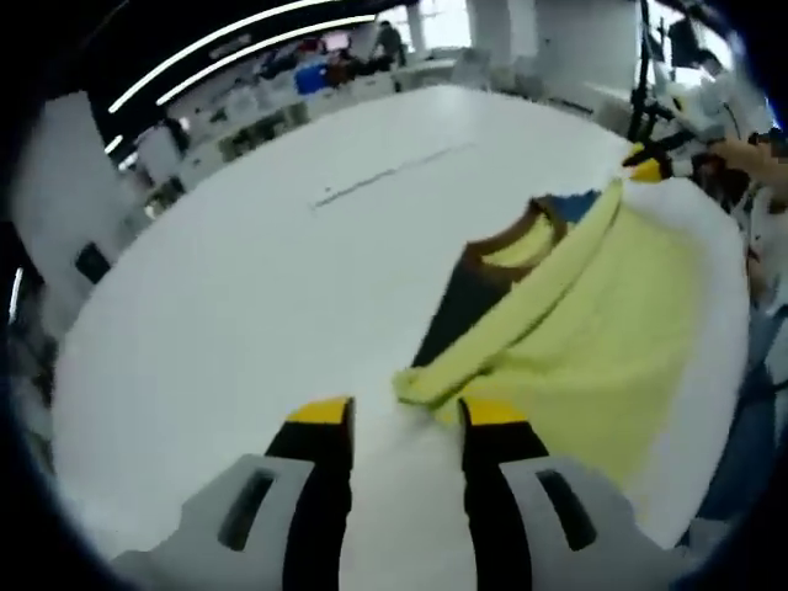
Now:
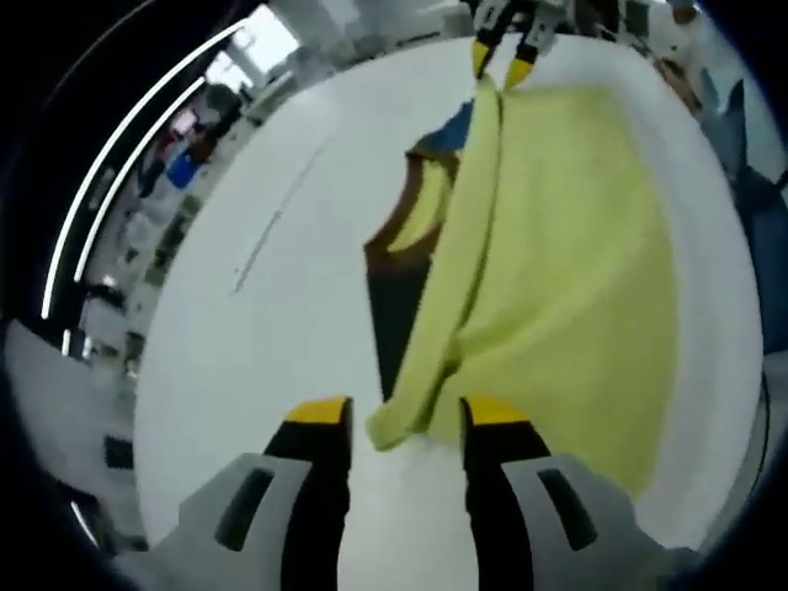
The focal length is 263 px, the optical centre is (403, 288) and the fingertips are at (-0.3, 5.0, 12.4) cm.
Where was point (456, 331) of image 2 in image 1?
[505, 347]
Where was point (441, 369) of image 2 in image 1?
[479, 369]
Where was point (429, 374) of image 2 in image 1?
[466, 367]
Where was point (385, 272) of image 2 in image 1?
[471, 275]
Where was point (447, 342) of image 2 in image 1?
[494, 352]
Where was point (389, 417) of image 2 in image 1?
[414, 382]
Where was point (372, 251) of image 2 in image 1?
[470, 251]
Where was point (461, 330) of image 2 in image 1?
[509, 348]
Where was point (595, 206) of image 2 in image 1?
[645, 326]
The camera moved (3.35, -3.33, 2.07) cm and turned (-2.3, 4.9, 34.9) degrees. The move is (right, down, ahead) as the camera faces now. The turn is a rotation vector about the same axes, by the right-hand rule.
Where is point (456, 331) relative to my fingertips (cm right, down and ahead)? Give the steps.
In image 1: (505, 347)
Lens distortion: small
With the camera's turn undone = (505, 347) rotated by (2.3, -4.9, -34.9) degrees = (492, 275)
Disparity in y = 275 − 331 = -56 px
Pixels from centre = 275 − 288 = -13 px
Depth = (focal length × move down − pixels from centre × move ahead) / disparity = (263 × (-3.33) − (-13) × 2.07) / (-56) = (-875.79 − (-26.91)) / (-56) = -848.88 / (-56) = 15.2 cm
Right of the camera = (x − centre x) × depth / focal length = (456 − 403) × 15.2 / 263 = 3.1 cm
Down from the camera = (y − centre y) × depth / focal length = (331 − 288) × 15.2 / 263 = 2.5 cm
Offset = (right, down, depth) − fingertips = (3.1, 2.5, 15.2) − (-0.3, 5.0, 12.4) = (3.4, -2.5, 2.8) cm
Between the fingers? no
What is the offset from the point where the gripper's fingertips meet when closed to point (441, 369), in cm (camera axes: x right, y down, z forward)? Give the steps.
In image 1: (479, 369)
Lens distortion: small
With the camera's turn undone = (479, 369) rotated by (2.3, -4.9, -34.9) degrees = (484, 307)
Disparity in y = 307 − 369 = -62 px
Pixels from centre = 307 − 288 = 19 px
Depth = (focal length × move down − pixels from centre × move ahead) / disparity = (263 × (-3.33) − 19 × 2.07) / (-62) = (-875.79 − 39.33) / (-62) = -915.12 / (-62) = 14.8 cm
Right of the camera ≈ 2.2 cm
Down from the camera ≈ 4.8 cm
Offset = (right, down, depth) − fingertips = (2.2, 4.8, 14.8) − (-0.3, 5.0, 12.4) = (2.5, -0.2, 2.4) cm
Between the fingers? no
